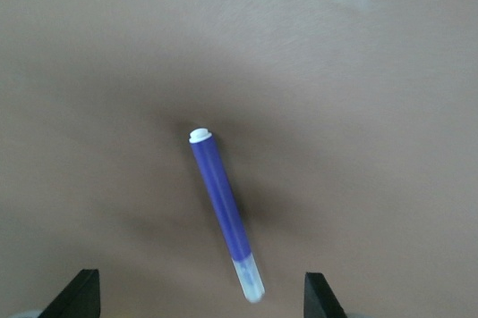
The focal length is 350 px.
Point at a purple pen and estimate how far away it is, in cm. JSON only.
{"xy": [224, 209], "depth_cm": 23.4}
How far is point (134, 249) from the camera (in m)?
0.258
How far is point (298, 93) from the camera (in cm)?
21.8
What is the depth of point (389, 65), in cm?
21.0
